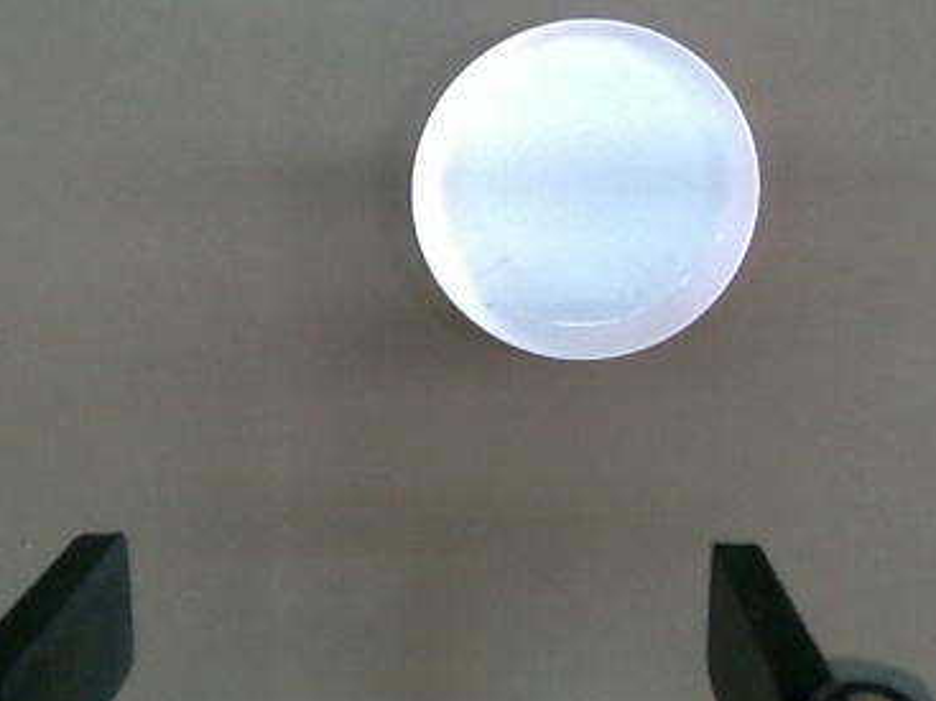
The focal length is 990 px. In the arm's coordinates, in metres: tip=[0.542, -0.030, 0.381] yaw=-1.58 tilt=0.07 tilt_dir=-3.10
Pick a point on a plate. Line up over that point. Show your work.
Plate: at (585, 161)
Where the gripper would land: (463, 188)
Offset right in the image ~ 0.066 m
Offset up in the image ~ 0.014 m
Image right, in the arm's axes = (cos(yaw), sin(yaw)) = (cos(-1.58), sin(-1.58)) = (-0.009, -1.000)
Image up, in the arm's axes = (-sin(yaw), cos(yaw)) = (1.000, -0.009)
Move = offset right * image right + offset up * image up = 0.066 * (-0.009, -1.000) + 0.014 * (1.000, -0.009) = (0.013, -0.066) m
Goal = tip + move = (0.542, -0.030) + (0.013, -0.066) = (0.555, -0.096) m
Distance to move = sqrt(0.013**2 + (-0.066)**2) = 0.067 m
Lined up before moving (within 0.02 m)? 0.067 >= 0.02, so no
